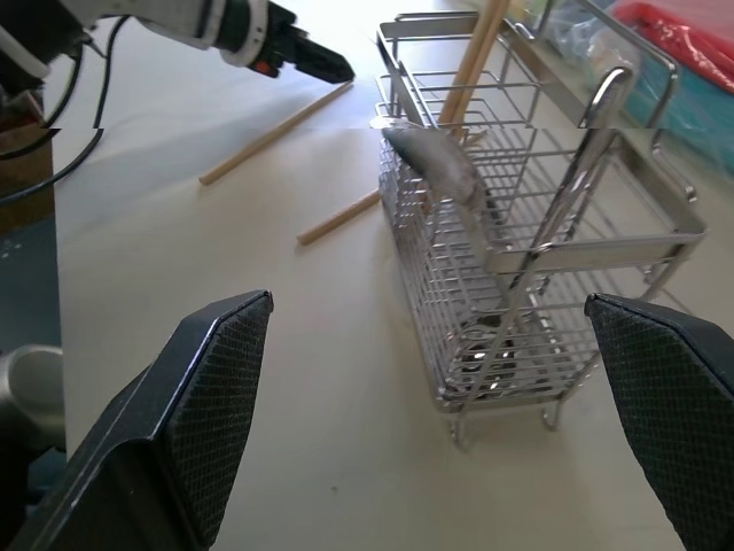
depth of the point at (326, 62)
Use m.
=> 0.441 metres
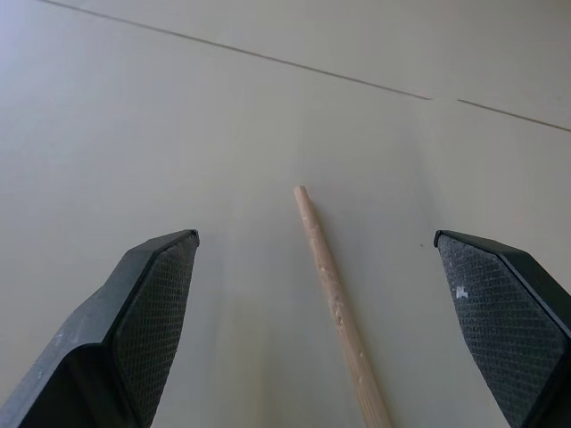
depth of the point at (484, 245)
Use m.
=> 0.081 metres
